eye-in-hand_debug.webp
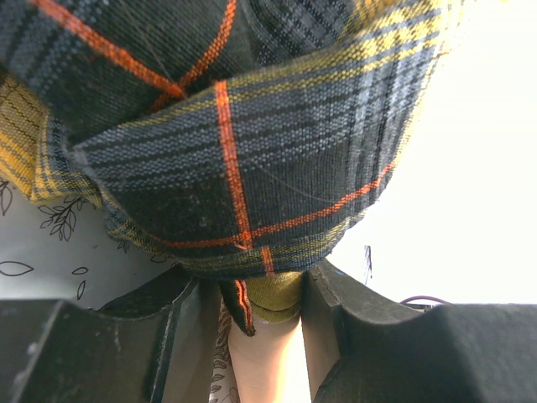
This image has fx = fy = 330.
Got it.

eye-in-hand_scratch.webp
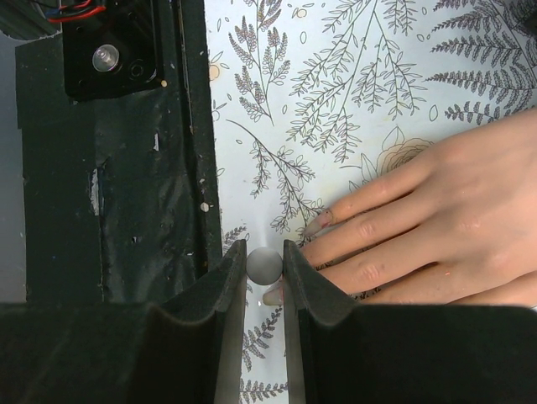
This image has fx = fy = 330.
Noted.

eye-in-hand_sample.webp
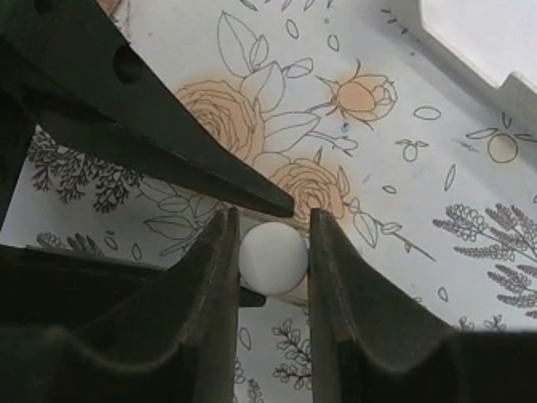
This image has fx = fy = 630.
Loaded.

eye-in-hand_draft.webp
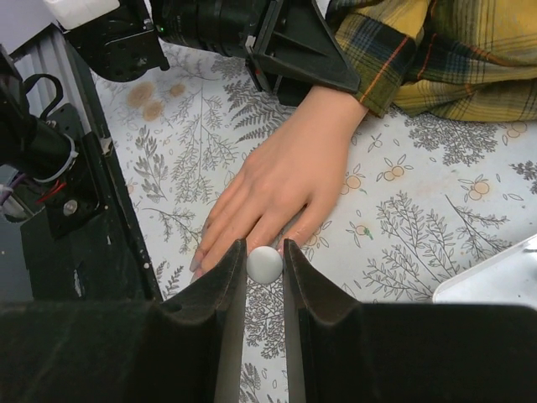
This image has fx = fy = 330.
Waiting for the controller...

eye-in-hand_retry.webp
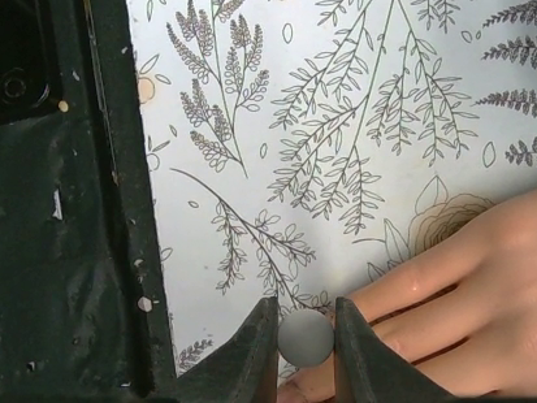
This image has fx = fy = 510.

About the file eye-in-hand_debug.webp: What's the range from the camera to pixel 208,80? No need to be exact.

In camera coordinates, pixel 208,80 has a depth of 8 cm.

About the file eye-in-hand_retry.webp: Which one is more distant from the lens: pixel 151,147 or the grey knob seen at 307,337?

Of pixel 151,147 and the grey knob seen at 307,337, the more remote from the camera is pixel 151,147.

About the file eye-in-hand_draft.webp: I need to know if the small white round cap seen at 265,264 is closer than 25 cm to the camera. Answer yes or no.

yes

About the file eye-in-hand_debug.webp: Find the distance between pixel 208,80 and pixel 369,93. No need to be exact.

Measured in 3D, the distance from pixel 208,80 to pixel 369,93 is 4 cm.

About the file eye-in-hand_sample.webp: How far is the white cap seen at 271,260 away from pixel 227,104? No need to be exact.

The direct distance between the white cap seen at 271,260 and pixel 227,104 works out to 10 cm.

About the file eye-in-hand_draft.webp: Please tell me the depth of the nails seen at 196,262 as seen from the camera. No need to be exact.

By my estimate, the nails seen at 196,262 are 29 cm from the camera.

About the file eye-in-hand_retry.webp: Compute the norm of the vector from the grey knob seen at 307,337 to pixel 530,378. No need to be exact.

The estimated distance from pixel 530,378 to the grey knob seen at 307,337 is 7 cm.

